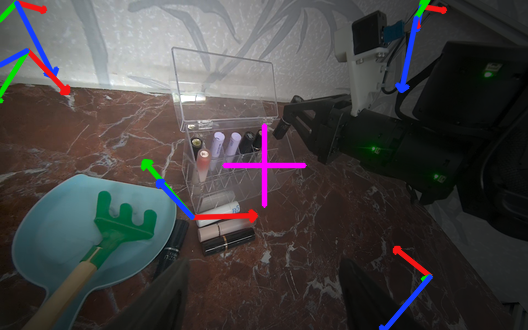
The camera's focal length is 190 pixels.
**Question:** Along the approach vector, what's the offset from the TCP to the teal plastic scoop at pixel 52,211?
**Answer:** 0.113 m

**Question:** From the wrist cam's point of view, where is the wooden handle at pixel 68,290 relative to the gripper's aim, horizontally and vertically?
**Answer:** Left: 0.179 m / down: 0.086 m

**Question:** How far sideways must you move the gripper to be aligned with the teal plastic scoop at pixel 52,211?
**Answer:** Left: 0.256 m

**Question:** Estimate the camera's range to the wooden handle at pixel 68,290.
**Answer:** 0.170 m

